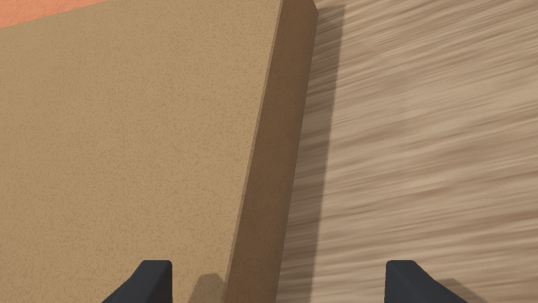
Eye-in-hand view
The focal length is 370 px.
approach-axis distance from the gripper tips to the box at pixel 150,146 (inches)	2.0
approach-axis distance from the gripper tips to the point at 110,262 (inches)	1.2
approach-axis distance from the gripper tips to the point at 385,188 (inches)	1.6
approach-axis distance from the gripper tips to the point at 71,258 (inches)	1.6
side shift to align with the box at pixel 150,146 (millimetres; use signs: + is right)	-52
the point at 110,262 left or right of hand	left
